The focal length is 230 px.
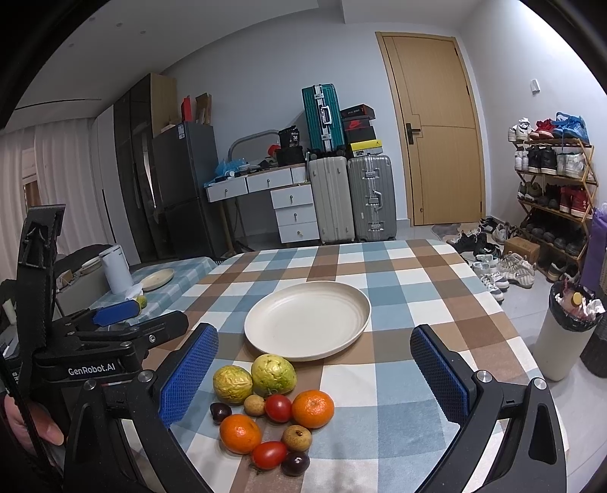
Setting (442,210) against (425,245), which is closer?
(425,245)

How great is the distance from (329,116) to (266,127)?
819mm

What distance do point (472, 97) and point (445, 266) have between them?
252.4 centimetres

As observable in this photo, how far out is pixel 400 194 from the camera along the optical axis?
221.2cm

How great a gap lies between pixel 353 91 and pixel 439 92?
0.919 m

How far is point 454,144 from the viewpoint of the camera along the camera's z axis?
6.139 feet

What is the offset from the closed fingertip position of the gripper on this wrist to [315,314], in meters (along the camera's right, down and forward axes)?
(0.000, 0.051, 0.256)

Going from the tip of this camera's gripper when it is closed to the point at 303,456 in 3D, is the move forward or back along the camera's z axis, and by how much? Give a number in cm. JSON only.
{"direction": "forward", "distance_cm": 2.2}

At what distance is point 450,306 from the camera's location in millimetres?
337

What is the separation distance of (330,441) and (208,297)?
437 mm

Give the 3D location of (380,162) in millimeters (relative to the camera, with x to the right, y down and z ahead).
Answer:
(513, -774, 1637)

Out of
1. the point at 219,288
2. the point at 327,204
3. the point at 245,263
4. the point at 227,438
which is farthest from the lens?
the point at 327,204

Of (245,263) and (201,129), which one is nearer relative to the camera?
(245,263)

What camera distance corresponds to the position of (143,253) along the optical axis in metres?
2.476

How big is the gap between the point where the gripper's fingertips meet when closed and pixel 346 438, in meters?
0.148

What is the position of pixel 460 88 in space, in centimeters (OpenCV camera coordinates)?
(155.8, -184.9, 157.7)

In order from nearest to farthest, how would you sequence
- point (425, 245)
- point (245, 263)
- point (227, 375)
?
point (227, 375), point (425, 245), point (245, 263)

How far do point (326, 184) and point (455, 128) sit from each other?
1.580 m

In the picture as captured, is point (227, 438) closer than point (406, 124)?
Yes

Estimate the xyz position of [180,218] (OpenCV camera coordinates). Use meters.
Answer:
(-1.382, -0.455, 2.081)

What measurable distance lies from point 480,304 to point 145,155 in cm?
300.3

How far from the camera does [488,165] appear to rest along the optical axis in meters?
1.849

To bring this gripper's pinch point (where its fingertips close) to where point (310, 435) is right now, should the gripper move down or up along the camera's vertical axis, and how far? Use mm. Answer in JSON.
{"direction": "down", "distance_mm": 124}

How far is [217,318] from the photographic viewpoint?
1.382 feet

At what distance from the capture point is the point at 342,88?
1831mm

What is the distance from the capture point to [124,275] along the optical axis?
35.11 inches

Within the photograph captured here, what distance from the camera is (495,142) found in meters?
1.591
